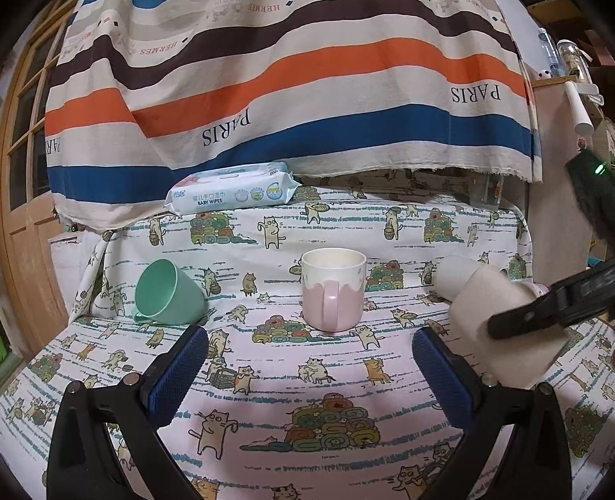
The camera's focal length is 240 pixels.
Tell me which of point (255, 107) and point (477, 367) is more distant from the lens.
Point (255, 107)

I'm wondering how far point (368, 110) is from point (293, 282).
~320 mm

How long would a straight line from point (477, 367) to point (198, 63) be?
~606 mm

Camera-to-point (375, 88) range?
~338 mm

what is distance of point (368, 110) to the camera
~359 mm

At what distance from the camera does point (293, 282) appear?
~386 mm

